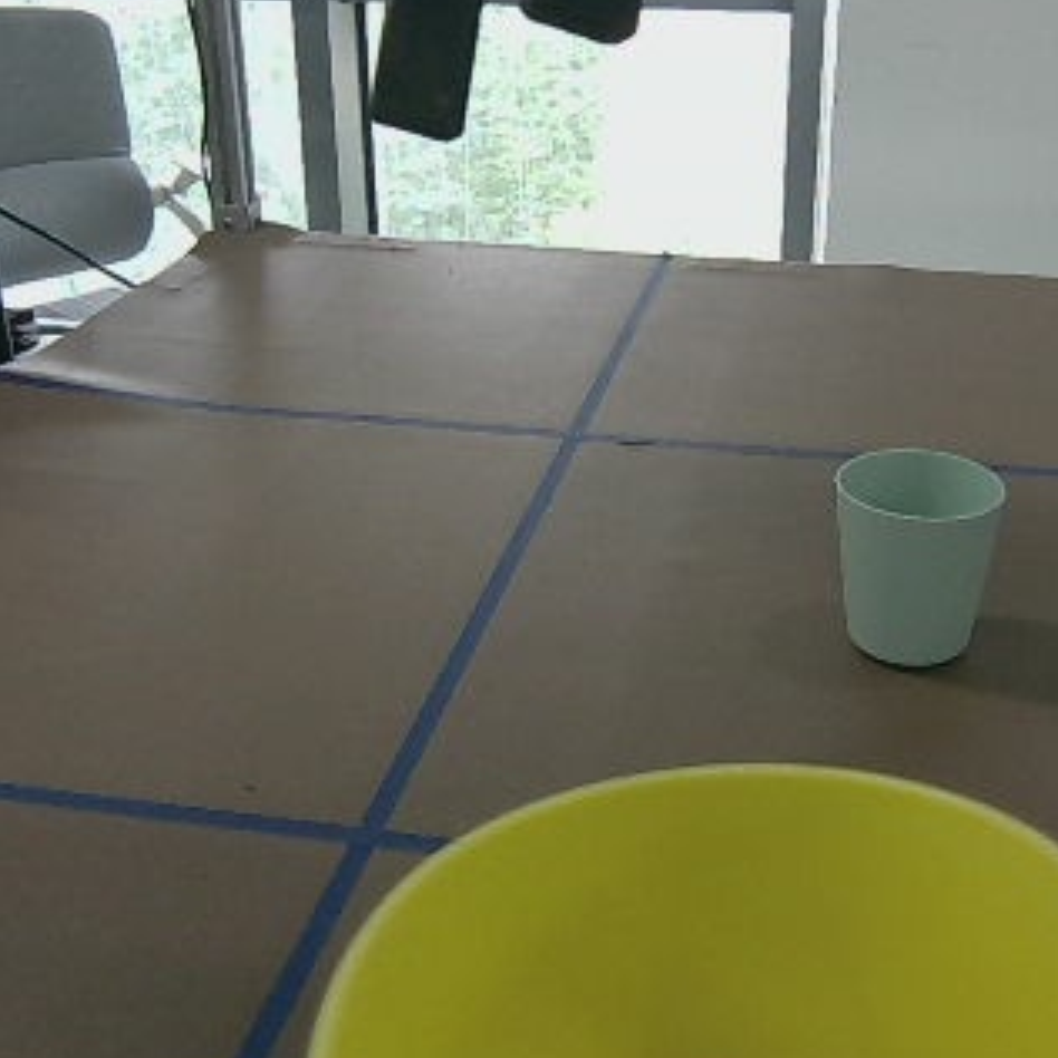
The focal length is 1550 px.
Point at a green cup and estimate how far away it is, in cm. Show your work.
Location: (915, 507)
Endpoints: (881, 662), (929, 449)
Apparent span = √((929 − 881)² + (662 − 449)²) = 218 px
Physical span ≈ 10.6 cm
Distance from the camera = focal length × physical span / apparent span = 1550 × 10.6 / 218 = 75.4 cm
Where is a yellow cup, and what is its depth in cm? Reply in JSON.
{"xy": [537, 992], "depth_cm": 18.3}
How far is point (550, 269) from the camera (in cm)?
129.3
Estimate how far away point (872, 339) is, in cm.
114.3
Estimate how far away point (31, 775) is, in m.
0.643
